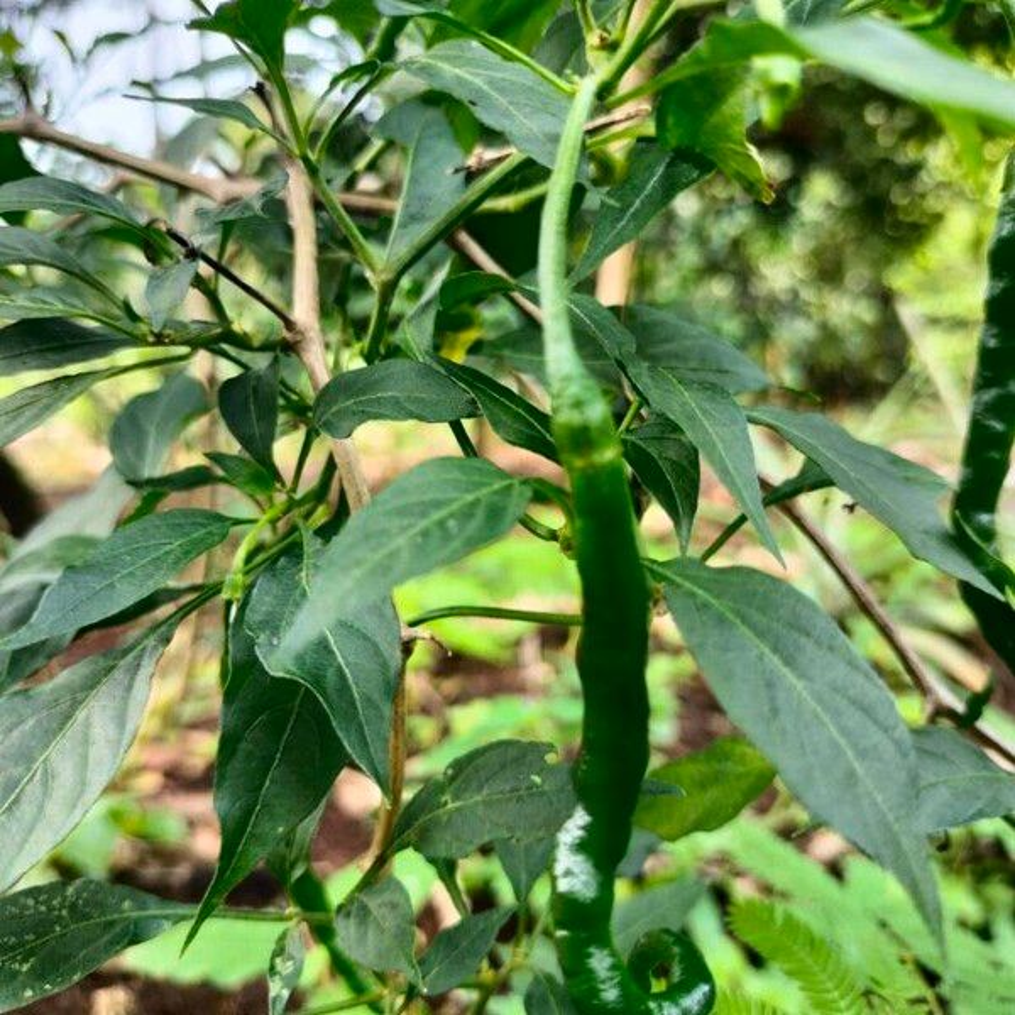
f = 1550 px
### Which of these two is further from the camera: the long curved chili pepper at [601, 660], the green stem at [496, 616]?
The green stem.

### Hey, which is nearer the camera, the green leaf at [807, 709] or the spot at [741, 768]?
The green leaf at [807, 709].

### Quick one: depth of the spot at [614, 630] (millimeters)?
Roughly 241 millimeters.

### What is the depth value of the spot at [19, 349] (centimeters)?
Roughly 32.9 centimeters.

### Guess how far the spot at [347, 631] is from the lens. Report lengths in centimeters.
Roughly 28.0 centimeters.

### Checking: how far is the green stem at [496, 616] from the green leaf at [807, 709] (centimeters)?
Roughly 10.2 centimeters.

